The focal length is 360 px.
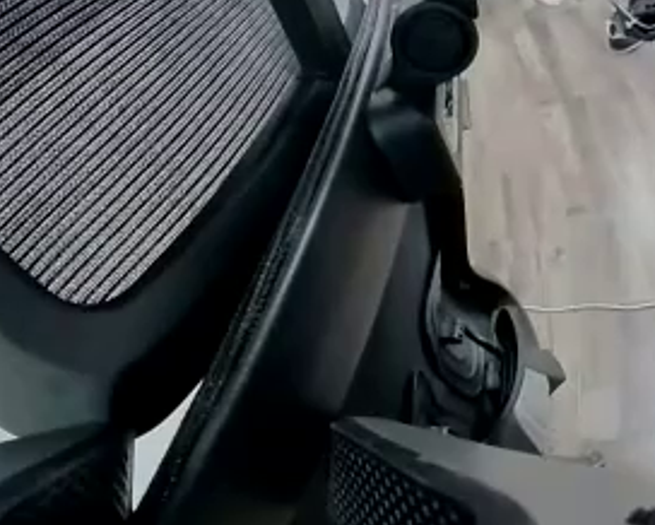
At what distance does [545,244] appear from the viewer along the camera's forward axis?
1.10 m

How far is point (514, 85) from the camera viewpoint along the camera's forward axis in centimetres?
152.6

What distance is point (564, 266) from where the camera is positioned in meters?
1.04

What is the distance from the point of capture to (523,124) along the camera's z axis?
1.39 m

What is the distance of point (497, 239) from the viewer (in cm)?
121.1

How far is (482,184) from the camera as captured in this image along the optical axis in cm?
135.7

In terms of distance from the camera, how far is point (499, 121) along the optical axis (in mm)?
1463
